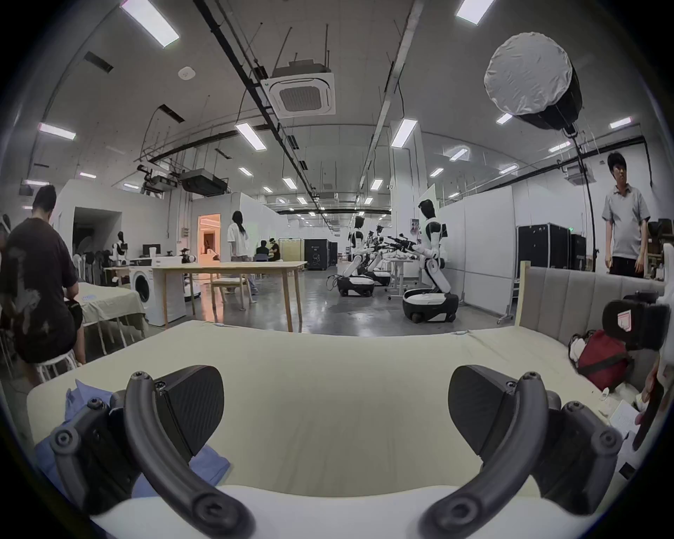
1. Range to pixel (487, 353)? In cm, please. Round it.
Approximately 62 cm.
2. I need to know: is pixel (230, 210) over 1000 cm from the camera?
No.
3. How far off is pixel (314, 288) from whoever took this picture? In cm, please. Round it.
Approximately 464 cm.
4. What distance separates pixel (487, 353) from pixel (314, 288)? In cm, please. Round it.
Approximately 418 cm.
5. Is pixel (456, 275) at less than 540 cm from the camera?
Yes.
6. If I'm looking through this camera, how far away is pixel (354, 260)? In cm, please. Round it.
Approximately 377 cm.
